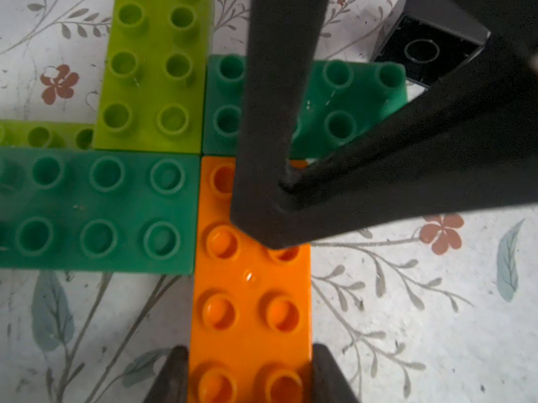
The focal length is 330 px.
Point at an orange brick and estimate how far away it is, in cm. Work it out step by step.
Pixel: (252, 326)
Endpoints: (194, 288), (309, 289)
Apparent size = √((309 − 194)² + (289 − 288)²) = 115 px
Physical size ≈ 3.0 cm
Distance from the camera = focal length × physical size ÷ apparent size = 330 × 3.0 ÷ 115 = 8.6 cm
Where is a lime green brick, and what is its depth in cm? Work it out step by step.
Pixel: (150, 111)
Endpoints: (107, 52), (205, 61)
Apparent size = √((205 − 107)² + (61 − 52)²) = 98 px
Physical size ≈ 2.9 cm
Distance from the camera = focal length × physical size ÷ apparent size = 330 × 2.9 ÷ 98 = 9.8 cm
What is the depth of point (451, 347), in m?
0.117
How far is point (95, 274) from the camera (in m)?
0.119
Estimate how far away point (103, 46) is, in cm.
14.1
